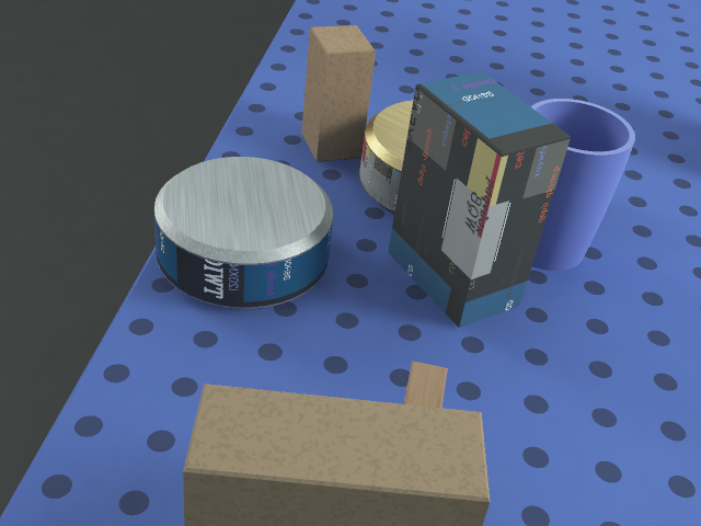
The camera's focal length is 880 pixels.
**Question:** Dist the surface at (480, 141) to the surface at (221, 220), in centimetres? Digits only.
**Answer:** 12.4

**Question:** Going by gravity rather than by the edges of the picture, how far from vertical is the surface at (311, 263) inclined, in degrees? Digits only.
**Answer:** 0

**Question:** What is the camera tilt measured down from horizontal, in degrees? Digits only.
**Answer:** 39

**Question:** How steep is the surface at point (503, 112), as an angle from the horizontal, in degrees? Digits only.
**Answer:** 0

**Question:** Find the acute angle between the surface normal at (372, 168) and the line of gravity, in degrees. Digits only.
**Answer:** 90

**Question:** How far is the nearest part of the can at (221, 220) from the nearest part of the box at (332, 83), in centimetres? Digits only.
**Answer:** 5.7

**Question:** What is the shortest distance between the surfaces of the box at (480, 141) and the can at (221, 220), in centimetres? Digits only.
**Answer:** 3.2

